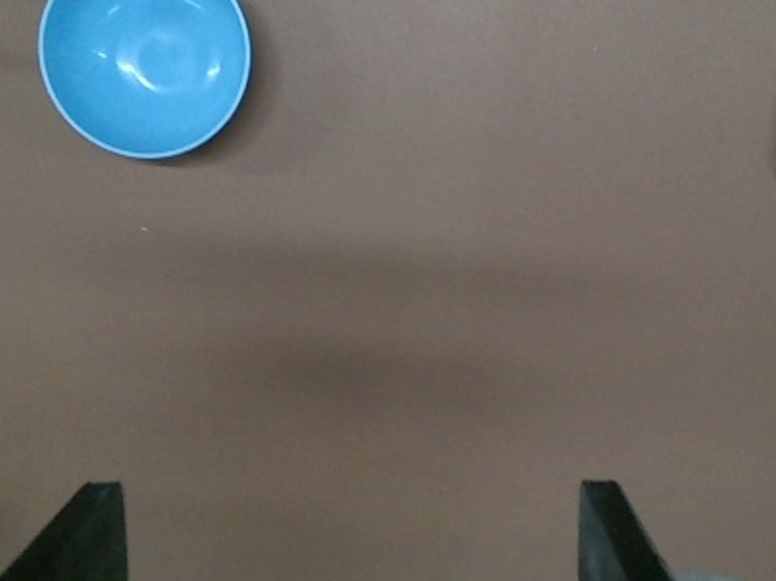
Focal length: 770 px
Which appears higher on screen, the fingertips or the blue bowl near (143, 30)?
The blue bowl near (143, 30)
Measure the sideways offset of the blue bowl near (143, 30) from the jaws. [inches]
6.5 inches to the left
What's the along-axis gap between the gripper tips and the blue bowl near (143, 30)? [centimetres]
About 36.7 centimetres
